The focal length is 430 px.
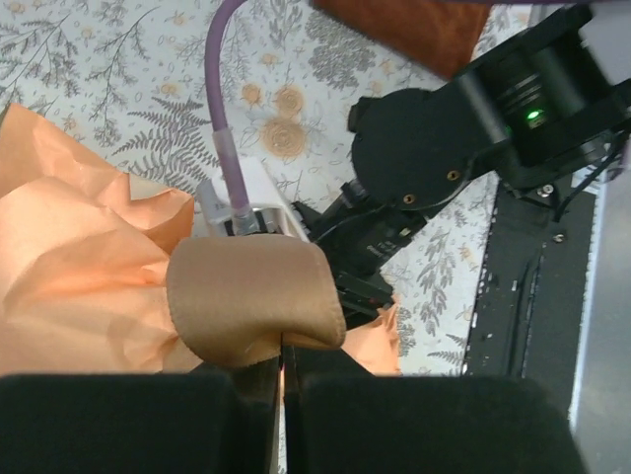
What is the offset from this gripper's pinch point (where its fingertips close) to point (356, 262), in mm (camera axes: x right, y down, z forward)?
(37, -4, 132)

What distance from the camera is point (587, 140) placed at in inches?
8.73

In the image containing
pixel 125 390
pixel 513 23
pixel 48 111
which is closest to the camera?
pixel 125 390

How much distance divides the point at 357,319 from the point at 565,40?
0.712ft

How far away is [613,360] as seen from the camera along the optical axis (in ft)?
1.49

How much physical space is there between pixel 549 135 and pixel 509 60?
44 mm

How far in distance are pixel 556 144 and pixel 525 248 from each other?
259 mm

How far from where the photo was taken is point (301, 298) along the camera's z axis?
9.2 cm

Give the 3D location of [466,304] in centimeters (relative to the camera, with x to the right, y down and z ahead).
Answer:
(15.0, 6.8, 43.1)

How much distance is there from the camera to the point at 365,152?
20.5 cm

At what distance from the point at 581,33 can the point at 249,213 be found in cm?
18.8

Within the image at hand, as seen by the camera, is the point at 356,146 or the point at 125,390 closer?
the point at 125,390

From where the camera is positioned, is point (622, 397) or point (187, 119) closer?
point (187, 119)

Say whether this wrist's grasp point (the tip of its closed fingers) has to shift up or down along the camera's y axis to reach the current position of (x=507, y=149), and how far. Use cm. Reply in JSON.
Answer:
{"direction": "up", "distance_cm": 6.7}

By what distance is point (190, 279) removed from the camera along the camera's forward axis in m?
0.09

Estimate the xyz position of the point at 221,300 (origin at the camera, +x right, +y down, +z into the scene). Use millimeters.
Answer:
(-20, 13, 88)

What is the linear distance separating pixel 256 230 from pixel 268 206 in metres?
0.01

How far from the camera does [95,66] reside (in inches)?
15.49

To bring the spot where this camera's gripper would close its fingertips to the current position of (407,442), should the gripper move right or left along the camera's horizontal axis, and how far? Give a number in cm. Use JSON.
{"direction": "right", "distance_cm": 1.8}

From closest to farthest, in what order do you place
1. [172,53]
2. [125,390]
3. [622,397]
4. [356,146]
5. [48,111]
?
[125,390] < [356,146] < [48,111] < [172,53] < [622,397]

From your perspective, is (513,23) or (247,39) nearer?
(247,39)

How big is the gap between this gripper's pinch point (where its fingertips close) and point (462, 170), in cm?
10.3

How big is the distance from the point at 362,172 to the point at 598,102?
4.65 inches

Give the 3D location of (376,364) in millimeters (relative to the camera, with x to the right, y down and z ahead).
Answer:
(51, 110, 366)

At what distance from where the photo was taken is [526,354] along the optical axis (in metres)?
0.43

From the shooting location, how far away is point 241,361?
0.271 ft

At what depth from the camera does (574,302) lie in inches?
17.93
